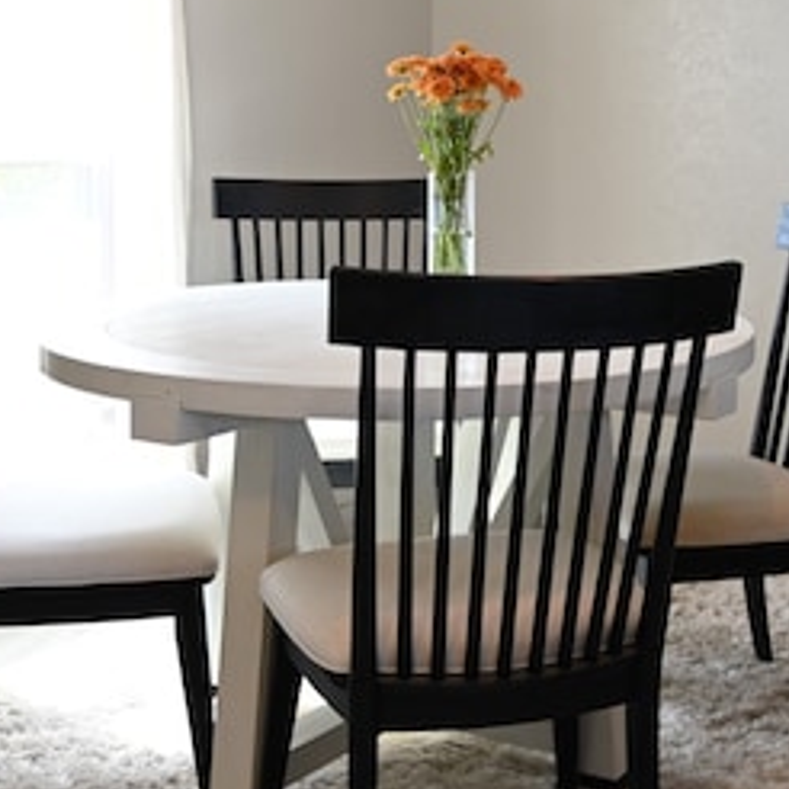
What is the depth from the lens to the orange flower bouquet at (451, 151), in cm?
290.6
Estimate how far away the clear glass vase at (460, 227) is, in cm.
298.0
